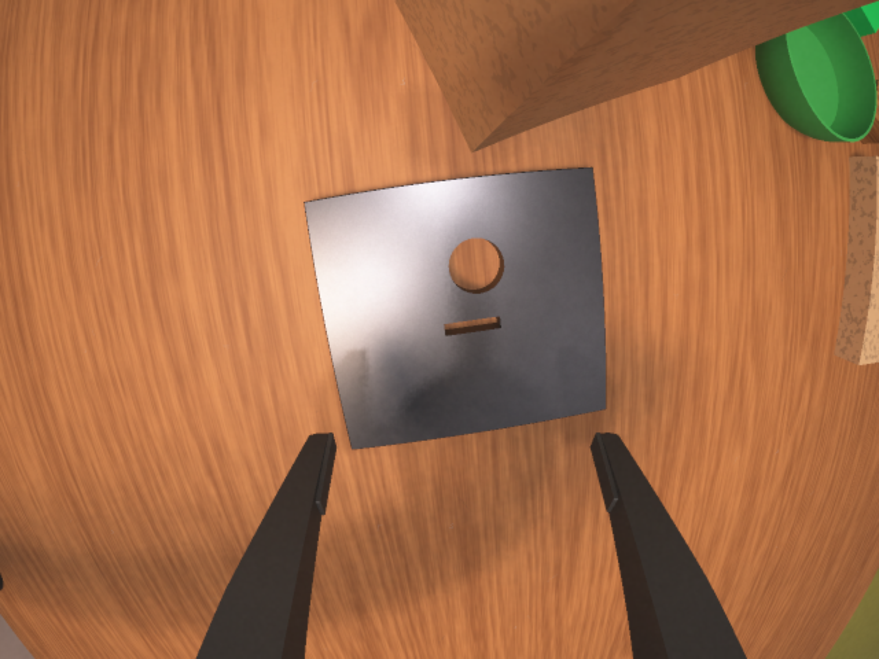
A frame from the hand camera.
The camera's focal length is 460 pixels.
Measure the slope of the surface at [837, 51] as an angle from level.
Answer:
75 deg
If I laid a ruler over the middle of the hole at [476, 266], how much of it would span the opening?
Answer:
25 millimetres
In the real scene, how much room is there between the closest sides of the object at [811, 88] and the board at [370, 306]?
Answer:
130 millimetres
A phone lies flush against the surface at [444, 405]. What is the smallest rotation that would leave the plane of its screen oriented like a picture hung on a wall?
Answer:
90 deg
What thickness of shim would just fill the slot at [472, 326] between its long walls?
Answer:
6 millimetres
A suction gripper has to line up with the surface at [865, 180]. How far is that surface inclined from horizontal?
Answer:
90 deg
